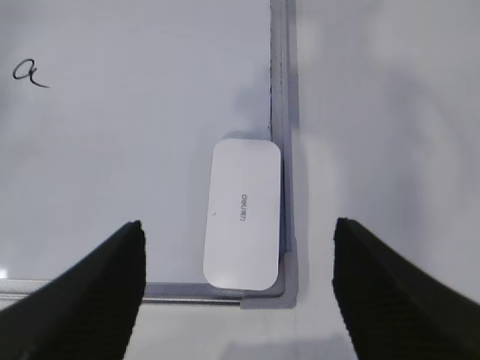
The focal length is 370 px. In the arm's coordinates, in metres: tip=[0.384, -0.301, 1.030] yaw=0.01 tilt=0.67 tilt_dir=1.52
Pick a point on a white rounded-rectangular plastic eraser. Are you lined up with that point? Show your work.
White rounded-rectangular plastic eraser: at (241, 214)
Where the gripper would land, going straight down: (222, 252)
Gap right in the picture ≈ 0.016 m
Gap up in the picture ≈ 0.032 m
Picture right, in the arm's axes = (cos(yaw), sin(yaw)) = (cos(0.01), sin(0.01)) = (1.000, 0.010)
Picture up, in the arm's axes = (-sin(yaw), cos(yaw)) = (-0.010, 1.000)
Move = gap right × picture right + gap up × picture up = 0.016 × (1.000, 0.010) + 0.032 × (-0.010, 1.000) = (0.016, 0.032) m
Target = tip + move = (0.384, -0.301) + (0.016, 0.032) = (0.400, -0.269) m
Distance to move = √(0.016² + 0.032²) = 0.036 m
Lined up (within 0.02 m)? 0.036 ≥ 0.02, so no
